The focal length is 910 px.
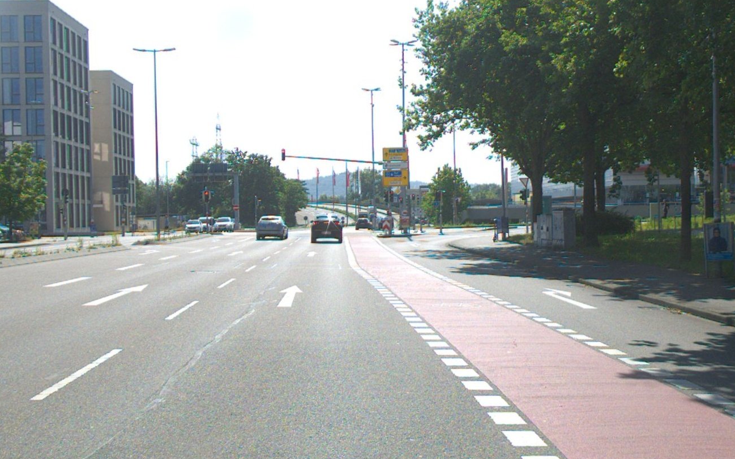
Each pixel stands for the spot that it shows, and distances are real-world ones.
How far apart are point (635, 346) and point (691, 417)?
4.11m

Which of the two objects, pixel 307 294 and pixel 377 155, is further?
pixel 377 155

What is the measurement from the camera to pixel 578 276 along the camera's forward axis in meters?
23.0

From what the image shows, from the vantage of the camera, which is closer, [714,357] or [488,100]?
[714,357]

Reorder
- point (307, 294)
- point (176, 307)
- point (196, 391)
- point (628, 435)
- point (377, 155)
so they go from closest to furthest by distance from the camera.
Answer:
point (628, 435) → point (196, 391) → point (176, 307) → point (307, 294) → point (377, 155)

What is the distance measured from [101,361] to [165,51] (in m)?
43.3

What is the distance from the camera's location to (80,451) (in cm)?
605

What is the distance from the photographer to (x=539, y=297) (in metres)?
18.0

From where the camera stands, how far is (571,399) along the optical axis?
777 cm

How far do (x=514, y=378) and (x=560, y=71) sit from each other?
67.4 feet

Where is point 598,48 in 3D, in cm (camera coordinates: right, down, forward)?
(694, -520, 2719)

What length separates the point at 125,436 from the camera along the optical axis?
6.48 metres

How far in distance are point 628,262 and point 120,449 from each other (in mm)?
23437

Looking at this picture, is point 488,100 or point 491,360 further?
point 488,100

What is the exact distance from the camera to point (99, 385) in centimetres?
839

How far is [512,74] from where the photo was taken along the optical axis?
33.0 m

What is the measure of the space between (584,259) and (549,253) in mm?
4185

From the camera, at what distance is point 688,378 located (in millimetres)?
8831

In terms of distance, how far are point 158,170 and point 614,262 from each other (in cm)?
3034

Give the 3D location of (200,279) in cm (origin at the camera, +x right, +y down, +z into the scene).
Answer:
(-398, 115, 2206)

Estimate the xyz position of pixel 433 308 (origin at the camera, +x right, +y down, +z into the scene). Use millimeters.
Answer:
(1133, 1286, 15588)

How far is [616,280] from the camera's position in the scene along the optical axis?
70.3ft

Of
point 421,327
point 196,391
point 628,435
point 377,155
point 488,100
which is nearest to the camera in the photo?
point 628,435
